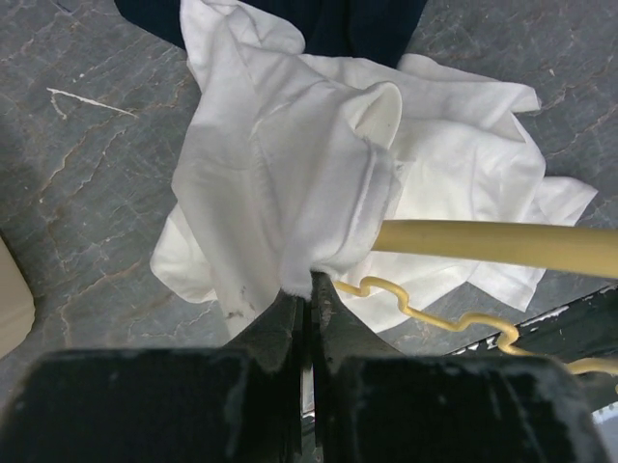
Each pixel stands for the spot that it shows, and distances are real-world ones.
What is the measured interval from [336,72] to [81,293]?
0.270 meters

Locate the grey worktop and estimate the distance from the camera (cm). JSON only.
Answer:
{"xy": [88, 193], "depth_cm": 30.0}

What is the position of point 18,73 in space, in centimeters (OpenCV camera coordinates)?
(-22.6, -12.0, 28.4)

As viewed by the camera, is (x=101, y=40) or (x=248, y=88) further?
(x=101, y=40)

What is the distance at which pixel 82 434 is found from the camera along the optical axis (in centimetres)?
3.0

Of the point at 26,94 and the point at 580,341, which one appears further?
the point at 580,341

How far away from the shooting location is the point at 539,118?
32.2cm

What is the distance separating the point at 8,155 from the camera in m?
0.291

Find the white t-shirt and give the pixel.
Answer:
(291, 174)

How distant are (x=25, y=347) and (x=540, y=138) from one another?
1.553ft

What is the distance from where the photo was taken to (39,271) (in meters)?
0.304

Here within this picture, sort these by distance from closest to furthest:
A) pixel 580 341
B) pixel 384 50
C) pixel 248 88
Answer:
pixel 248 88 < pixel 384 50 < pixel 580 341

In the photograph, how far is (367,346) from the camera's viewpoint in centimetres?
7.8

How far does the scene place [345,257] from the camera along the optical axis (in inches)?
5.35

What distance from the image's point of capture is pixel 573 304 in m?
0.347

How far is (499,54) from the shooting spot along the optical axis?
0.312 m

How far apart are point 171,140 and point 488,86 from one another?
246 millimetres

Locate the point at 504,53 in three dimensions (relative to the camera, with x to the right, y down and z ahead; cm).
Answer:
(15.9, -14.9, 31.3)

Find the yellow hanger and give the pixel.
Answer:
(483,246)
